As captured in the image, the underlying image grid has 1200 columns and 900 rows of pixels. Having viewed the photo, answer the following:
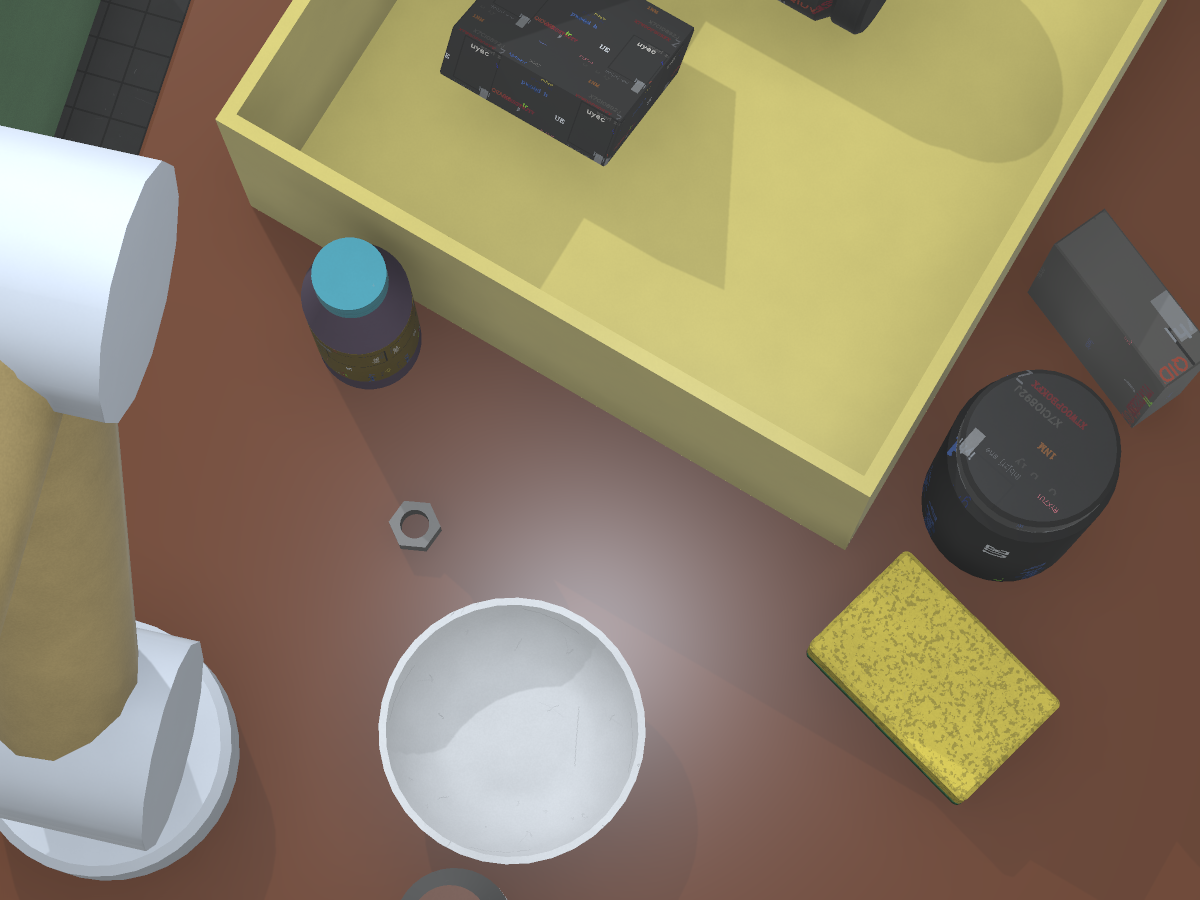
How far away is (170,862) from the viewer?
1.214 metres

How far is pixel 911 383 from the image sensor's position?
126.2 centimetres

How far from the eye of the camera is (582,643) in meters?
1.221

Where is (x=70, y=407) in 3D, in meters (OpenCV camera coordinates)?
(-0.157, -0.013, 0.865)

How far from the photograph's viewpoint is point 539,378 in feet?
4.153

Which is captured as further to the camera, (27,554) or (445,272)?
(445,272)

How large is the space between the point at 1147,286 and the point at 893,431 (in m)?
0.136

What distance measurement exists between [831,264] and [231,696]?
0.319 metres

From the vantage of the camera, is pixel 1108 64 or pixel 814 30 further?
pixel 814 30

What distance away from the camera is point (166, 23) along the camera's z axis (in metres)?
2.292

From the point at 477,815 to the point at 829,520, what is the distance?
191 mm

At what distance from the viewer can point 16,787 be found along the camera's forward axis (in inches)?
42.55

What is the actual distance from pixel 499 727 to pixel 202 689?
126 mm

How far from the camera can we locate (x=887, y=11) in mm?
1297

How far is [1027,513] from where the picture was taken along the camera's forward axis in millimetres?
1129

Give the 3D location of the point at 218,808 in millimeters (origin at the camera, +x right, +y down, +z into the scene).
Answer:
(-158, 148, 1209)

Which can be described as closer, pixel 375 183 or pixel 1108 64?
pixel 1108 64
